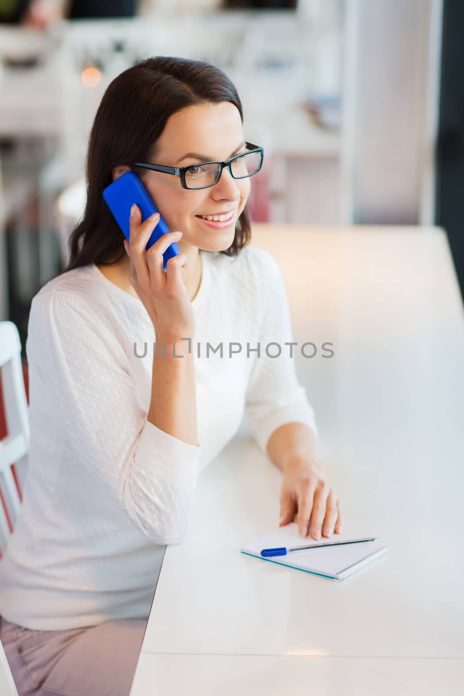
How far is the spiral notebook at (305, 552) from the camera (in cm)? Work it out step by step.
Edges: (242, 552), (385, 547)
True size parallel to the image plane ≈ 17.4 cm
Size in the image = √((385 - 242)² + (552 - 547)²) = 143 px
Focal length ≈ 1460 px
Distance from the camera = focal length × true size / size in the image = 1460 × 17.4 / 143 = 177.7 cm
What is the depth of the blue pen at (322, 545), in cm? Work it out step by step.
Edges: (260, 554), (375, 540)
True size parallel to the image plane ≈ 14.2 cm
Size in the image = √((375 - 260)² + (554 - 540)²) = 116 px
Distance from the camera = focal length × true size / size in the image = 1460 × 14.2 / 116 = 178.7 cm
